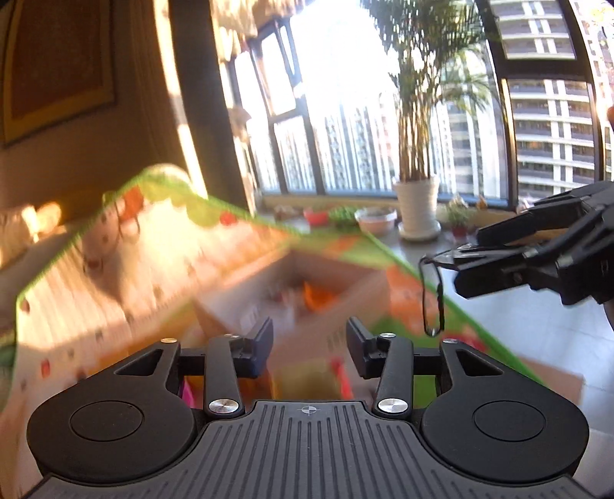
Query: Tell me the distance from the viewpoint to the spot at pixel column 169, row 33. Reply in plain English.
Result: Maybe 0.759 metres.
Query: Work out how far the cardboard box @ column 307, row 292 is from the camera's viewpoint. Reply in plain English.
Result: Depth: 0.405 metres.
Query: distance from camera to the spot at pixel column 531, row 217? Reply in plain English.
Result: 0.167 metres or so.
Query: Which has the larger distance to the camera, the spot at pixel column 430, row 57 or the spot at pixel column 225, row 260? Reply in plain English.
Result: That's the spot at pixel column 430, row 57.
